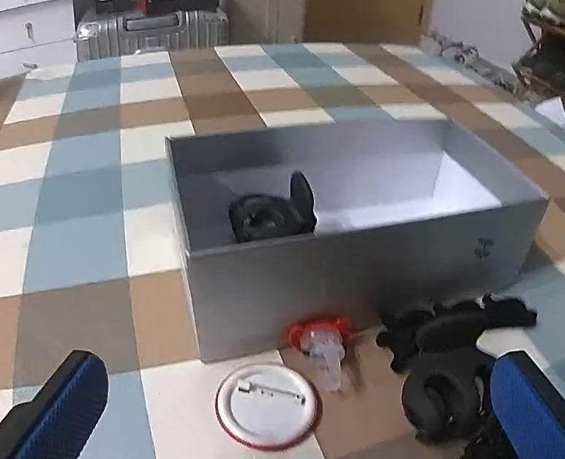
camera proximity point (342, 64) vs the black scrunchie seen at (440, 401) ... The black scrunchie seen at (440, 401)
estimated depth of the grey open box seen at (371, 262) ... 18.7cm
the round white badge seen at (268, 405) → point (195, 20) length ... 127.8cm
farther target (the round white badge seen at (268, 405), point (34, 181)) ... Point (34, 181)
